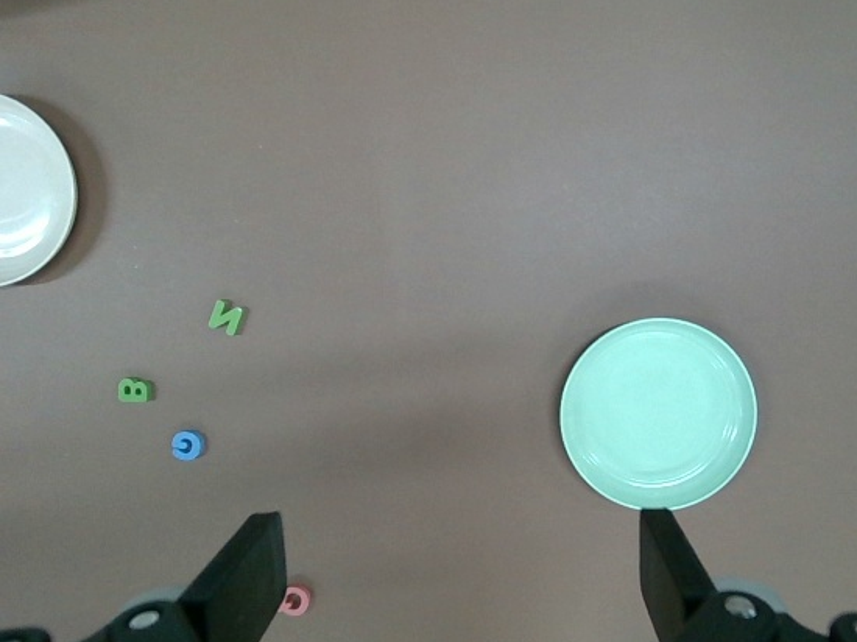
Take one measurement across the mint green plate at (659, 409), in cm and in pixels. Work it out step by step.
True size ≈ 19.7 cm
Opposite edges: (561, 413), (756, 413)
Size in pixels = 756 − 561 = 195 px
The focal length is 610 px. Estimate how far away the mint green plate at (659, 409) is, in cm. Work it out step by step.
Distance from the camera = focal length × true size ÷ size in pixels = 610 × 19.7 ÷ 195 = 61.6 cm
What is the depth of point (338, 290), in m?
0.626
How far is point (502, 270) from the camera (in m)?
0.621
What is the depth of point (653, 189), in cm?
61.1
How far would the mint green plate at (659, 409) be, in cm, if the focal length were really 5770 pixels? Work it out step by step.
Distance from the camera = focal length × true size ÷ size in pixels = 5770 × 19.7 ÷ 195 = 582.9 cm
